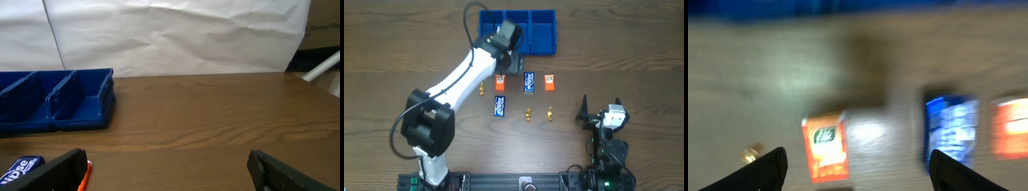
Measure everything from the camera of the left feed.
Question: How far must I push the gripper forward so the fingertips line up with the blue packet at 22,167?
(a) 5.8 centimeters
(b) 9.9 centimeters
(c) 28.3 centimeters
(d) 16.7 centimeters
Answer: (b)

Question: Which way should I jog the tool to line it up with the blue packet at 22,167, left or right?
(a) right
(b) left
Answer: (b)

